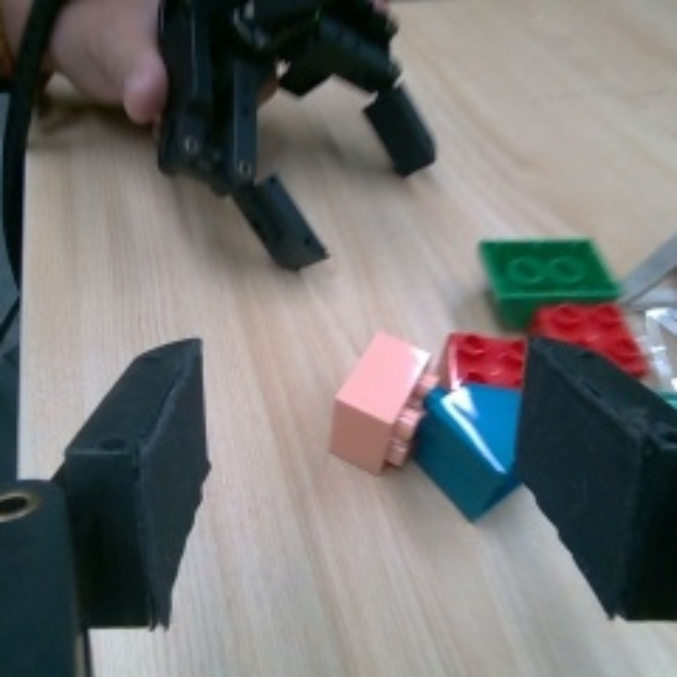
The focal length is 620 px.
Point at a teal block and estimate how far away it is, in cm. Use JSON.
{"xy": [464, 441], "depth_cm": 17.7}
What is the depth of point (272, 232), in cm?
24.1
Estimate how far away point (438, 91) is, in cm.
36.7
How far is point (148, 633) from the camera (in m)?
0.17
